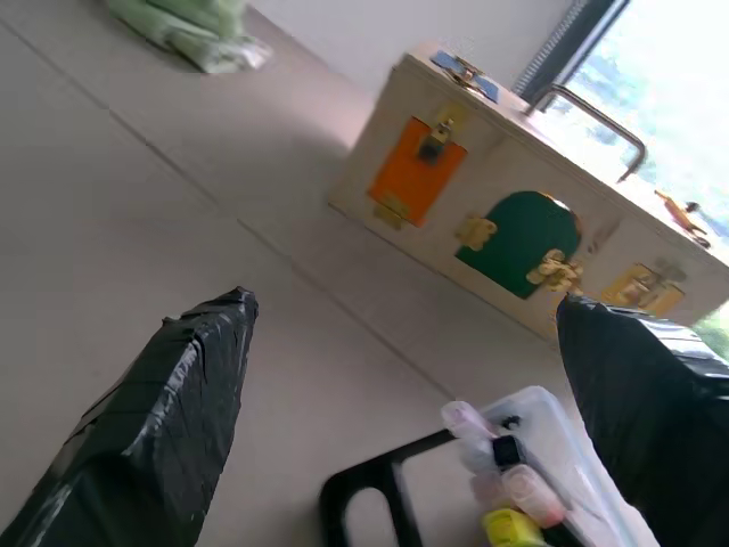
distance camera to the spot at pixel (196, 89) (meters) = 0.396
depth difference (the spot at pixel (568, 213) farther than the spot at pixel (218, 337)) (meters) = 0.219
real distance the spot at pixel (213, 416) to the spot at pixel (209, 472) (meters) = 0.009
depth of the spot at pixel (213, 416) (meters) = 0.075
